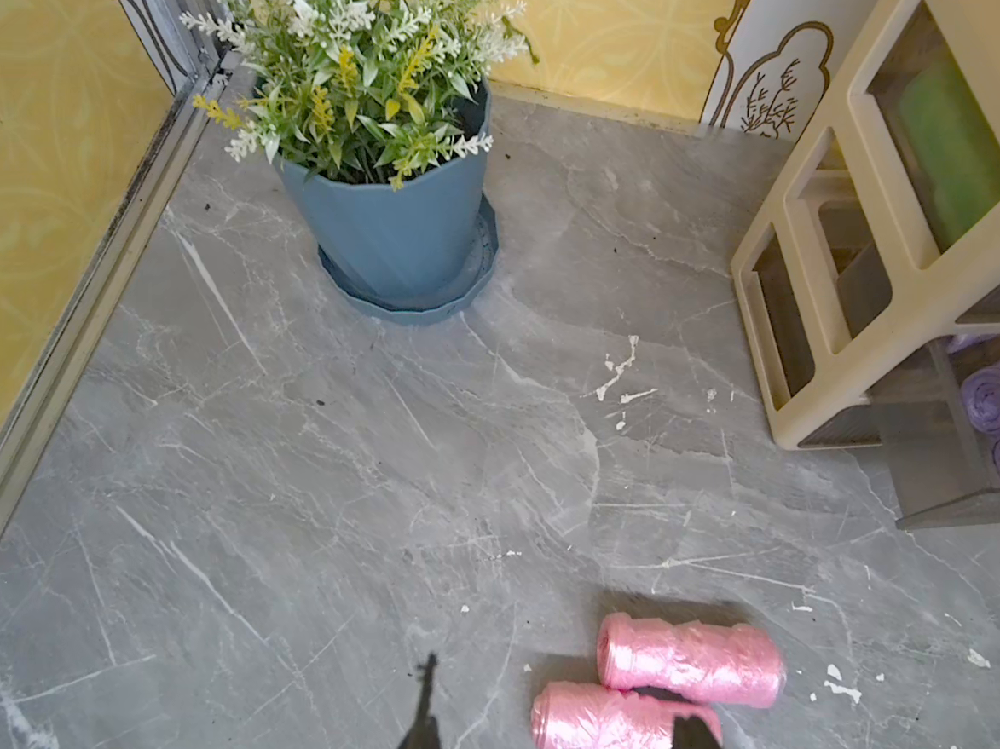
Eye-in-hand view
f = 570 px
If this image were projected onto a see-through screen, is the pink roll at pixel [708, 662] on the right or left for viewers behind the screen?
left
Consider two statements: the pink roll is to the right of the potted plant, and the pink roll is to the left of the potted plant. Which statement holds, the second claim or the first claim?
the first claim
With scissors working up from the picture's bottom, which of the potted plant or the pink roll do they reach first?
the pink roll
Suppose a grasp at the current spot misses the potted plant. Seen from the camera, which side of the empty grasp is the potted plant on, right or left?
left
